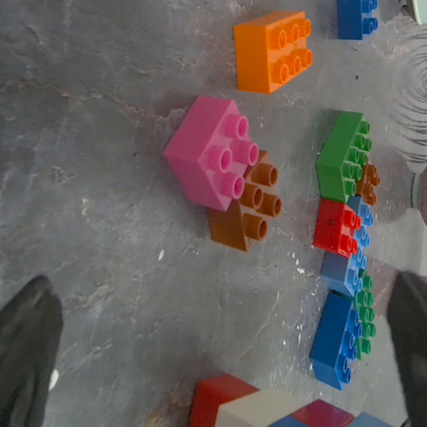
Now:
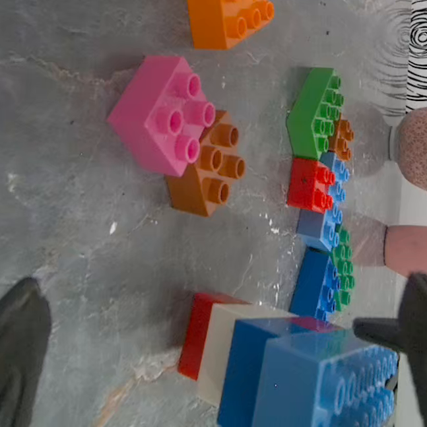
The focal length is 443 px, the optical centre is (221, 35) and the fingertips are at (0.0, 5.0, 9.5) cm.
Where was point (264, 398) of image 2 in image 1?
out of view
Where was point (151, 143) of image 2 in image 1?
[203, 178]
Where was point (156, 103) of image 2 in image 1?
[209, 142]
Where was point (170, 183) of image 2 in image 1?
[212, 216]
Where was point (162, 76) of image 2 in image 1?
[215, 117]
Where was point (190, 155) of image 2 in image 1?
[235, 191]
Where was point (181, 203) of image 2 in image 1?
[222, 236]
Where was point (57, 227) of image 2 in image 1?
[116, 250]
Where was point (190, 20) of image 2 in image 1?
[236, 63]
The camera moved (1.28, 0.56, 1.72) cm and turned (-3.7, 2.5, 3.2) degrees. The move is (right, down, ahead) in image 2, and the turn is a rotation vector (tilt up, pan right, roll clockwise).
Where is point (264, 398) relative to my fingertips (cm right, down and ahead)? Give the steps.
Same point in image 1: out of view, so can't triangulate
Depth by eye ≈ 14.1 cm
Right of the camera ≈ 1.4 cm
Down from the camera ≈ 10.8 cm
From the fingertips = (right, down, depth) - fingertips = (1.4, 10.8, 14.1) - (0.0, 5.0, 9.5) = (1.4, 5.8, 4.6) cm
If I closed now, would that point be between the fingertips? no
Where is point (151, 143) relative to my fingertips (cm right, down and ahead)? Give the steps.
Same point in image 1: (203, 178)
Lens distortion: small
Without the rotation = (203, 178) rotated by (3.7, -2.5, -3.2) degrees = (191, 149)
Parallax in x = 191 - 151 = 40 px
Pixels from centre = 191 - 221 = -30 px
Depth = (focal length * move right - pixels from centre * move ahead) / parallax = (443 * 1.28 - (-30) * 1.72) / 40 = (567.04 - (-51.6)) / 40 = 618.64 / 40 = 15.5 cm
Right of the camera ≈ -2.4 cm
Down from the camera ≈ 3.5 cm
From the fingertips = (right, down, depth) - fingertips = (-2.4, 3.5, 15.5) - (0.0, 5.0, 9.5) = (-2.4, -1.5, 6.0) cm
If I closed now, would that point be between the fingertips? no
